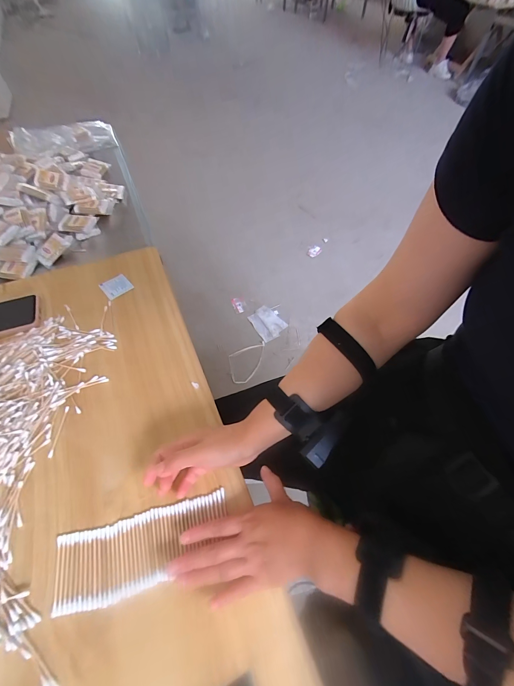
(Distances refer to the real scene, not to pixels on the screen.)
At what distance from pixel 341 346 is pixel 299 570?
0.782ft

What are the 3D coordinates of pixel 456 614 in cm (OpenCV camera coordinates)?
(13.7, 18.7, 19.9)

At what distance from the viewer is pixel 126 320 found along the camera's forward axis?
1.711ft

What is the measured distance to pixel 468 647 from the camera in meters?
0.185

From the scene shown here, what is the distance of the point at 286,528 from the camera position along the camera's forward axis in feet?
0.961

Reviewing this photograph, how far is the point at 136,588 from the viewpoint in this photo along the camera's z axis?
12.01 inches

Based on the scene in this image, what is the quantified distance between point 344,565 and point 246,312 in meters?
1.028

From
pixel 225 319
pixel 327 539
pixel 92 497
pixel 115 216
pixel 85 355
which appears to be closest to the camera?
pixel 327 539

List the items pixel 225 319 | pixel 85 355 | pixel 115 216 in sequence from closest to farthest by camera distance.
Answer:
pixel 85 355
pixel 115 216
pixel 225 319

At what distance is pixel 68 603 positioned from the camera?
0.302 meters

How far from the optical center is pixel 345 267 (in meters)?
1.424

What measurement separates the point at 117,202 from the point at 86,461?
73.1 cm

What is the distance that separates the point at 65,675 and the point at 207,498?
193 mm

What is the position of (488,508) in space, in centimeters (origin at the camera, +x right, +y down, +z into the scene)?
(18.8, 13.4, 23.5)

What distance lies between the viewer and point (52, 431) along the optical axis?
40.2cm

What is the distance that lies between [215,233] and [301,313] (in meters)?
0.623

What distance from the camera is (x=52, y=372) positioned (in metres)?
0.449

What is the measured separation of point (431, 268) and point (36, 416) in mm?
519

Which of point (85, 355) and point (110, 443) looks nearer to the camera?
point (110, 443)

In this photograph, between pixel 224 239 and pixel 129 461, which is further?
pixel 224 239

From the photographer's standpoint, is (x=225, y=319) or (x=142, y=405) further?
(x=225, y=319)

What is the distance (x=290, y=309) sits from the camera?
1.255 metres

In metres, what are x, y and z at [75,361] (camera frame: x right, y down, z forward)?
(-0.291, 0.030, 0.463)
